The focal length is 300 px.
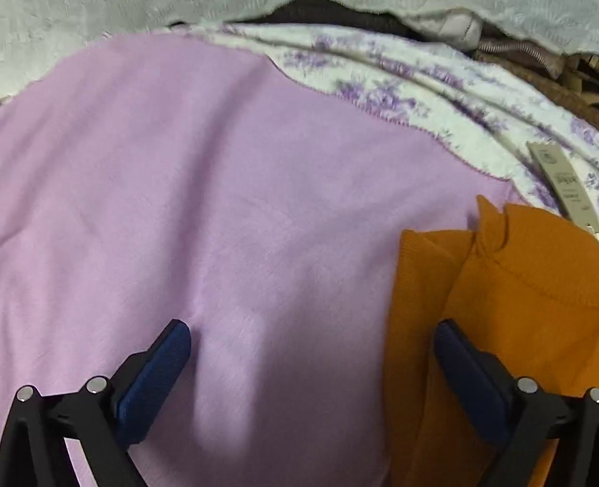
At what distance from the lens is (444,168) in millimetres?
165

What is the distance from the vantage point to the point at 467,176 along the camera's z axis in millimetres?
162

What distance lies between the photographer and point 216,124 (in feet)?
0.594

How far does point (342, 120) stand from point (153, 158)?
0.417 ft

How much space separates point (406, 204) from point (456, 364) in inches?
3.57

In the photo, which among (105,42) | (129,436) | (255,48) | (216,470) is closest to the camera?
(129,436)

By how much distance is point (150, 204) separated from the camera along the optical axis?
0.467 ft

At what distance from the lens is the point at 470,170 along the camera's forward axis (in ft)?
0.541

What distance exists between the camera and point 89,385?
6.2 centimetres

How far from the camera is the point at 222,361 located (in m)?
0.105

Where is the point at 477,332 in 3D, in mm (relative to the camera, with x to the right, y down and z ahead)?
(70, 36, 98)

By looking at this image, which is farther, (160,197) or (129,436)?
(160,197)

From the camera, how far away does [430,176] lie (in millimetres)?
161

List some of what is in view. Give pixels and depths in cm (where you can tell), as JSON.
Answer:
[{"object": "lilac blanket", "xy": [171, 189], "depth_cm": 14.9}, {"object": "sweater", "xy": [555, 358]}]

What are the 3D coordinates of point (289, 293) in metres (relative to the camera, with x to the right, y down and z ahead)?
(-0.004, 0.021, 0.124)

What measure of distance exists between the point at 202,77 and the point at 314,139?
0.407 feet

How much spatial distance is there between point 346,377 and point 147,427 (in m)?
0.073

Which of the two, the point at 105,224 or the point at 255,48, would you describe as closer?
the point at 105,224
